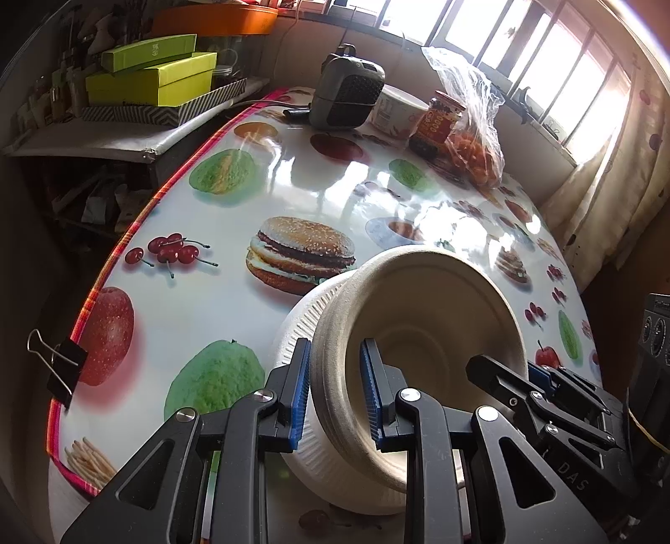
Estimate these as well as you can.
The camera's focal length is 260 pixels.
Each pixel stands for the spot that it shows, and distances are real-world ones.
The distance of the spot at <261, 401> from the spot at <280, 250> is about 15.6 cm.
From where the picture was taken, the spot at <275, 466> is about 12.6 cm away.
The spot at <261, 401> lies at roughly 7.5 cm from the camera.
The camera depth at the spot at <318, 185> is 28.0 cm.
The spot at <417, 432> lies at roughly 6.3 cm from the camera.
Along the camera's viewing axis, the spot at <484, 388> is 12.2 cm out.
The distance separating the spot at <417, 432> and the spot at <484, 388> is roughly 8.8 cm.
